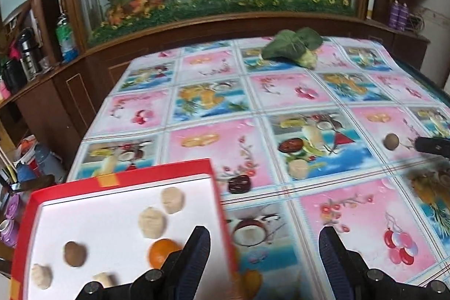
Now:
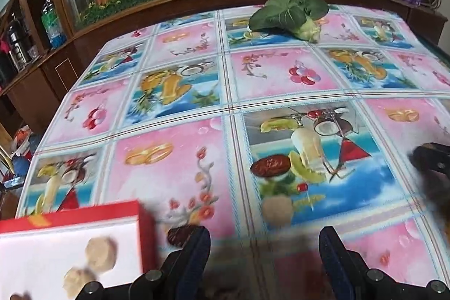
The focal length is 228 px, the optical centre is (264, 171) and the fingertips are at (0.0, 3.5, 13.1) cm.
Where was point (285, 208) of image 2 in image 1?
[302, 169]
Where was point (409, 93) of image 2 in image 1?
[384, 104]
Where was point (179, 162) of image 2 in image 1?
[225, 145]
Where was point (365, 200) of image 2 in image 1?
[353, 166]
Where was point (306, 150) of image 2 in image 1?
[312, 138]
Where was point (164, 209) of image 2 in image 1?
[219, 172]
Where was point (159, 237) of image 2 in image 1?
[219, 188]
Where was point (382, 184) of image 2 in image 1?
[364, 158]
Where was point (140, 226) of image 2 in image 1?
[212, 177]
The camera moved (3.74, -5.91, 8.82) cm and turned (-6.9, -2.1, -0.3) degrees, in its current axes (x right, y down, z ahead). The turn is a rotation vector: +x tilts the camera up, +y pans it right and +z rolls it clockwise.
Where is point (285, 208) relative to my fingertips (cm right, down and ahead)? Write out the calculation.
In image 1: (302, 169)
Lens distortion: small
Without the rotation = (302, 169) rotated by (6.9, 2.1, 0.3) degrees = (311, 141)
Parallax in y = 141 - 208 = -67 px
Pixels from centre = 141 - 171 = -30 px
Depth = (focal length * move down - pixels from centre * move ahead) / parallax = (228 * (-5.91) - (-30) * 8.82) / (-67) = (-1347.48 - (-264.6)) / (-67) = -1082.88 / (-67) = 16.2 cm
Right of the camera = (x - centre x) * depth / focal length = (285 - 264) * 16.2 / 228 = 1.5 cm
Down from the camera = (y - centre y) * depth / focal length = (208 - 171) * 16.2 / 228 = 2.6 cm
From the fingertips = (right, down, depth) - fingertips = (1.5, 2.6, 16.2) - (0.0, 3.5, 13.1) = (1.5, -0.9, 3.1) cm
Between the fingers? no
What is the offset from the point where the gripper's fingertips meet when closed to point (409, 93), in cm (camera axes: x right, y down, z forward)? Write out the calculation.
In image 1: (384, 104)
Lens distortion: too large to triangulate
Depth ~ 24.8 cm
Right of the camera ~ 19.5 cm
Down from the camera ~ -10.4 cm
From the fingertips = (right, down, depth) - fingertips = (19.5, -10.4, 24.8) - (0.0, 3.5, 13.1) = (19.5, -13.9, 11.7) cm
Between the fingers? no
